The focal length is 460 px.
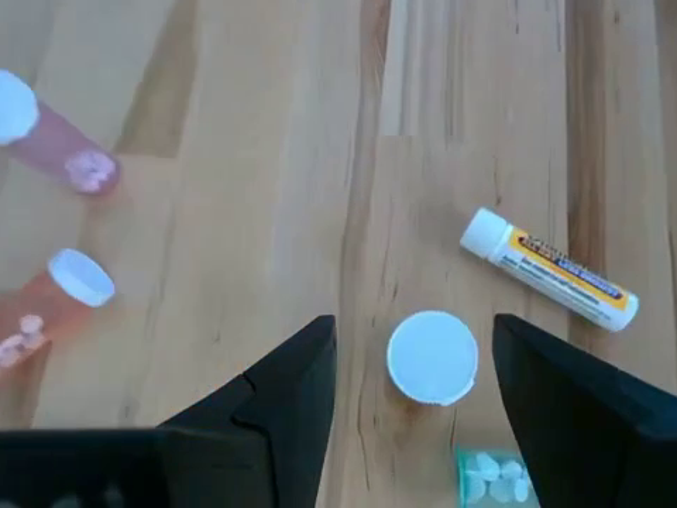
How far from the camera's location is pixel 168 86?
228 mm

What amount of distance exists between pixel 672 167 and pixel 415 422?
159 mm

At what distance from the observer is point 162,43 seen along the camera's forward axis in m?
0.235

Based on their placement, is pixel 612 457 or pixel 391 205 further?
pixel 391 205

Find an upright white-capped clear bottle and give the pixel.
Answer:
(432, 357)

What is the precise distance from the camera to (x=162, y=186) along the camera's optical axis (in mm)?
216

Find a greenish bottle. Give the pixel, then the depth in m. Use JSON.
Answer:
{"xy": [495, 477], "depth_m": 0.169}

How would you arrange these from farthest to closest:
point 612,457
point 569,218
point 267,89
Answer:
point 267,89, point 569,218, point 612,457

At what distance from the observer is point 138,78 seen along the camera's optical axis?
9.11 inches

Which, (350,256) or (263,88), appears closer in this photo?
(350,256)

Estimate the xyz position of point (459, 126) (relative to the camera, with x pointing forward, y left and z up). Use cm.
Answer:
(20.6, -5.6, 5.9)

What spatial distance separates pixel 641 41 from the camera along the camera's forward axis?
206 mm

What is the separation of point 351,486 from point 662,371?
13.2 centimetres

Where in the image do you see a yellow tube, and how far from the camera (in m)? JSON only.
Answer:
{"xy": [554, 268], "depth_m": 0.172}

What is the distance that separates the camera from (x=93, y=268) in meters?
0.200

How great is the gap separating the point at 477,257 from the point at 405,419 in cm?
7.3

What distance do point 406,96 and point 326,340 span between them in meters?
0.156

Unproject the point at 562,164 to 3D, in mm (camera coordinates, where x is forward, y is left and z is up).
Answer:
(196, -100, 40)

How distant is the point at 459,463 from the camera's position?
0.173 meters

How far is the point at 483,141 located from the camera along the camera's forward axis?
0.203 metres
